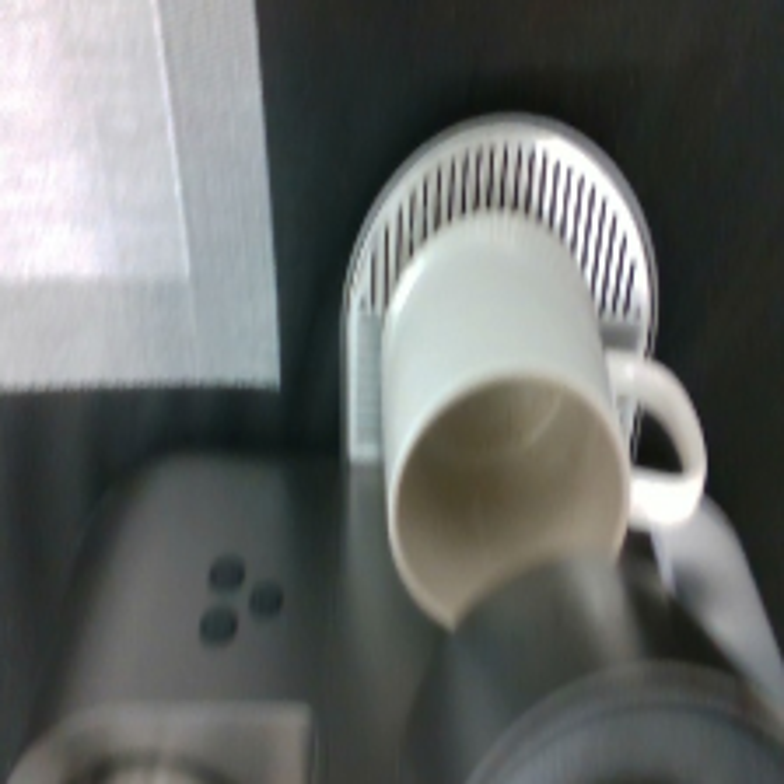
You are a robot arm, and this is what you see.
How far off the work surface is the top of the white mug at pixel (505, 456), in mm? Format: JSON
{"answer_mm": 110}

